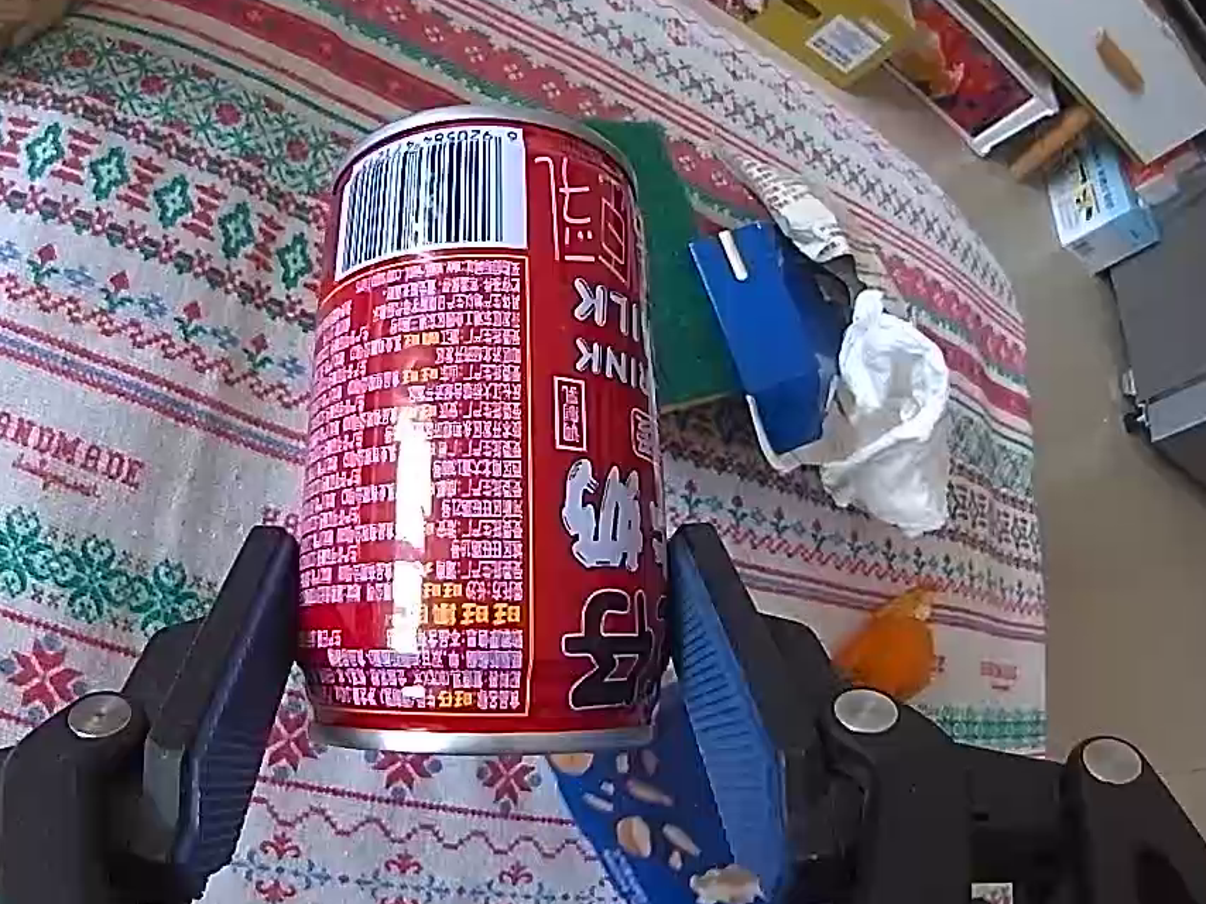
A grasp on the red drink can requires a jaw opening of about 4 centimeters.
